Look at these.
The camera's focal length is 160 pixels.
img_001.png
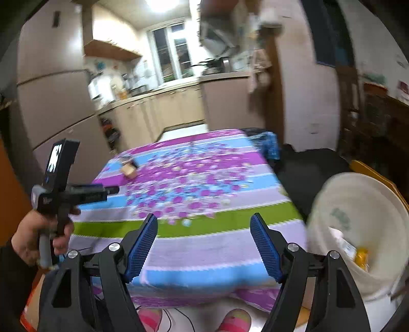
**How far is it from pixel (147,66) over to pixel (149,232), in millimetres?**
3415 millimetres

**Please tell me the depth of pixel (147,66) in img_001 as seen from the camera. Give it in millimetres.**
2475 millimetres

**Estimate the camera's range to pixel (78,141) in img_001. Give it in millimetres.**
177 millimetres

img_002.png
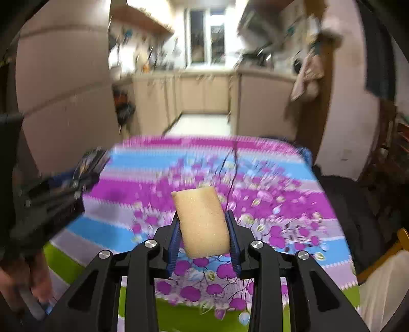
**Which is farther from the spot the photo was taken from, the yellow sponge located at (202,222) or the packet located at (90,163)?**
the packet

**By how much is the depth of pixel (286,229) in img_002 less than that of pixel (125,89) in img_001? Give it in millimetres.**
2024 millimetres

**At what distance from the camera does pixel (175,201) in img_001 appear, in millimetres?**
315 millimetres

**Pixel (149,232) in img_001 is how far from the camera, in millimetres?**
100 millimetres

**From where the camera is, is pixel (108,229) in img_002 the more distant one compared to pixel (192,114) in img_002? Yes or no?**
no

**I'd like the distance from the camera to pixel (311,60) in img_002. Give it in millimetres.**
622 millimetres

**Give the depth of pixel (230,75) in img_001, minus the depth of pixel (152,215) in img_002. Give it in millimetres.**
846 millimetres

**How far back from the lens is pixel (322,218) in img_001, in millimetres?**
189 millimetres

